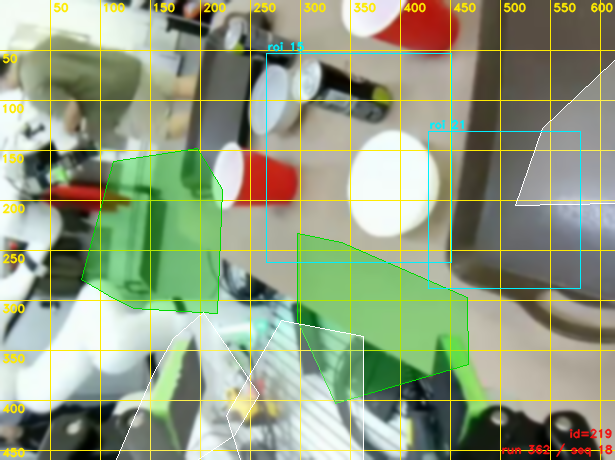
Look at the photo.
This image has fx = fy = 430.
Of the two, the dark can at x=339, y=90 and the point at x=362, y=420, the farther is the point at x=362, y=420.
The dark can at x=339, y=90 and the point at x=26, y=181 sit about 65.5cm from each other.
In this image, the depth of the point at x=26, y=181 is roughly 72.9cm.
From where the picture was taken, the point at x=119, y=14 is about 290.2cm away.
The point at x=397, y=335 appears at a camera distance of 47.5cm.
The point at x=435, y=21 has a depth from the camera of 39.7cm.
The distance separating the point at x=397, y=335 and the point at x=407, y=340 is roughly 1.5cm.
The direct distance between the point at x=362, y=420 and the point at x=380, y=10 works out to 63.8cm.
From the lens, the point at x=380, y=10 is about 43.3cm away.
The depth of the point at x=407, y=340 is 46.3cm.
